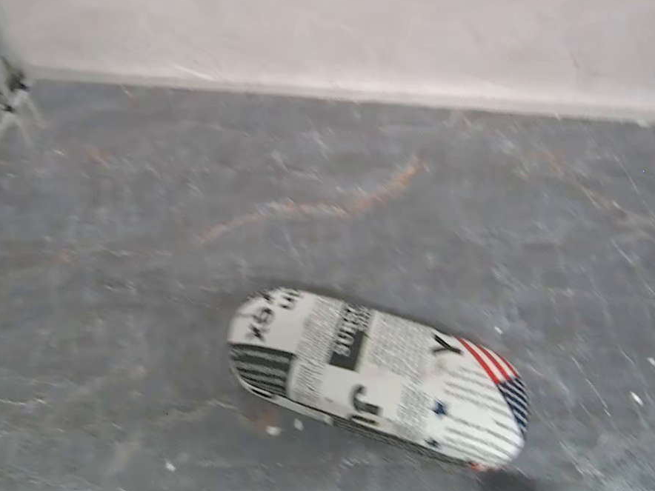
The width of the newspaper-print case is 61 mm.
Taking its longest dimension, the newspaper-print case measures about 157 mm.
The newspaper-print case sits 251 mm from the camera.
